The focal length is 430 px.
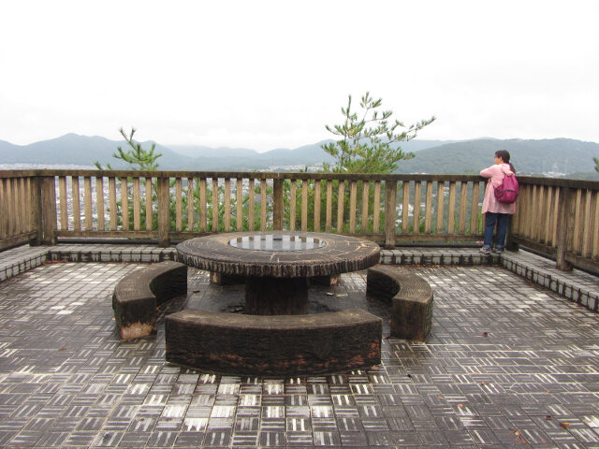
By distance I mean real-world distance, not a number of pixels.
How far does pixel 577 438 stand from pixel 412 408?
0.92 meters

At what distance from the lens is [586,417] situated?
2.66 meters

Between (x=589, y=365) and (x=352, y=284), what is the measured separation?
9.24 ft

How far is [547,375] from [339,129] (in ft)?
28.4

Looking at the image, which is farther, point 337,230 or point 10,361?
point 337,230

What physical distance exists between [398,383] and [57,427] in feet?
7.20

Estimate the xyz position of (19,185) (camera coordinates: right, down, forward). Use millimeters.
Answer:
(-4444, -616, 6762)

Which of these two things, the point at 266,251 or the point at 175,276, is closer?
the point at 266,251

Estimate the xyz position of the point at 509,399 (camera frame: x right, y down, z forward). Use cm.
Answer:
(141, 118, 286)

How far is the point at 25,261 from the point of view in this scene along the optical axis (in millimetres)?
6059

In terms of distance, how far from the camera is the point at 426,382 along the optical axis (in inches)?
122

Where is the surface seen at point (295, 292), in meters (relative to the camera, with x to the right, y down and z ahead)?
(-0.04, 0.65, 4.11)

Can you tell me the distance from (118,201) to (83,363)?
637 centimetres

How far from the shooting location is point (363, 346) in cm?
326

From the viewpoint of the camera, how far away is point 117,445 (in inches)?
91.1

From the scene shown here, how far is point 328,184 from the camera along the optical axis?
6750 mm

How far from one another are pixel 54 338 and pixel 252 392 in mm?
2027

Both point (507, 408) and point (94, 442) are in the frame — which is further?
point (507, 408)

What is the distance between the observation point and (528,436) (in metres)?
2.46

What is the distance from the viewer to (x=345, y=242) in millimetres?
4711

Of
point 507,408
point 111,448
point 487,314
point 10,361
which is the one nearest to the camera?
point 111,448

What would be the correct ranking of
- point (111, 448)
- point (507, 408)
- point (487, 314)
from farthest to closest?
point (487, 314)
point (507, 408)
point (111, 448)

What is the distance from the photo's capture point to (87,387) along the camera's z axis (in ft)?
9.61
